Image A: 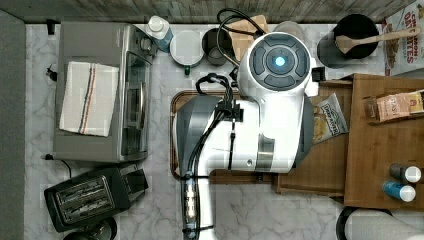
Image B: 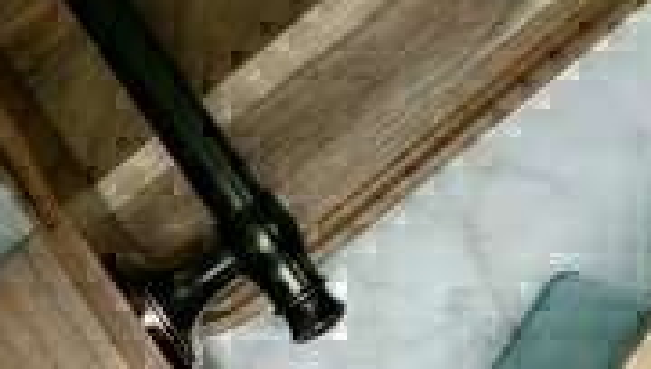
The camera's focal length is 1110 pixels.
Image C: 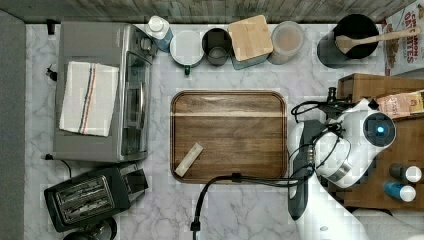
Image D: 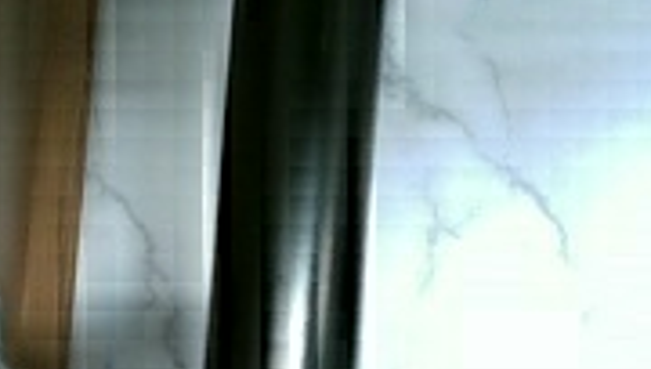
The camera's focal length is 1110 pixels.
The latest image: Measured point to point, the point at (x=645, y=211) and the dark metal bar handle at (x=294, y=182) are 121 mm apart.
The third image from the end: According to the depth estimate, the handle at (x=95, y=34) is 422 mm from the camera.
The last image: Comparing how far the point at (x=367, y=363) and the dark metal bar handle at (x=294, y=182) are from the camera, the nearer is the dark metal bar handle at (x=294, y=182).
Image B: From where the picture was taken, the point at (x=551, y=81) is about 513 mm away.
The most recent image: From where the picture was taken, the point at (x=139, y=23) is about 226 mm away.
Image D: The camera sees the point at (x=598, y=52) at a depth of 230 mm.
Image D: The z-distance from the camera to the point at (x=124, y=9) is 226 mm.
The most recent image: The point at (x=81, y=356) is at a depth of 224 mm.
